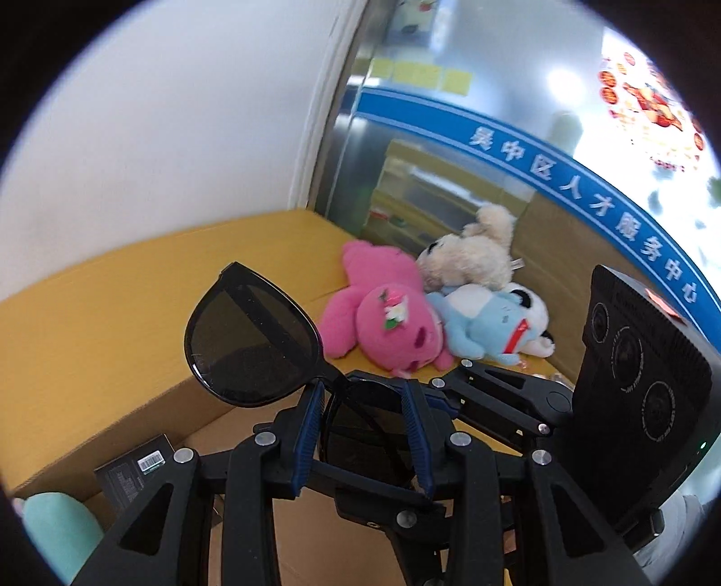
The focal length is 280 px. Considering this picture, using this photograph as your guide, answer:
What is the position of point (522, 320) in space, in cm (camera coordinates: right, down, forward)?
(27.7, 1.4, 42.6)

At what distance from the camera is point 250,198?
2.307ft

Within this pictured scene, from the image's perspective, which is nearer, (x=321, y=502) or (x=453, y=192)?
(x=321, y=502)

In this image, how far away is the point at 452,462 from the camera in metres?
0.064

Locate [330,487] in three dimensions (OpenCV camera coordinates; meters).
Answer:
(-0.011, 0.060, 0.081)

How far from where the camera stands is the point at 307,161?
755 mm

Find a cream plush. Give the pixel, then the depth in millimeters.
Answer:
(473, 253), 449 millimeters

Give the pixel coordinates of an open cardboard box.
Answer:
[135, 397]

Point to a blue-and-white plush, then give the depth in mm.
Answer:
(496,320), 431 mm

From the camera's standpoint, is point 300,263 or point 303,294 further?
point 300,263

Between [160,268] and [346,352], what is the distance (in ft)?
1.376

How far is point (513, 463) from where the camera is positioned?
0.061 m

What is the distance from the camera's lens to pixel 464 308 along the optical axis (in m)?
0.469

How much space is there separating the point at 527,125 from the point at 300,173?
0.657m

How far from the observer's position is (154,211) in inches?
19.49

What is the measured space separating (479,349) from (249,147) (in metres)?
0.715

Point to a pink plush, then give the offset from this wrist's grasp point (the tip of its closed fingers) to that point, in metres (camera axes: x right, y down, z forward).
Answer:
(383, 311), offset (0.029, -0.036, 0.254)

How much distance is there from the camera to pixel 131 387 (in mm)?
266

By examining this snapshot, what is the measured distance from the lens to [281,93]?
53.8 centimetres

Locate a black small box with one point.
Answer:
(131,469)

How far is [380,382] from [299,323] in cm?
4.8

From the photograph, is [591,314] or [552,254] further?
[552,254]
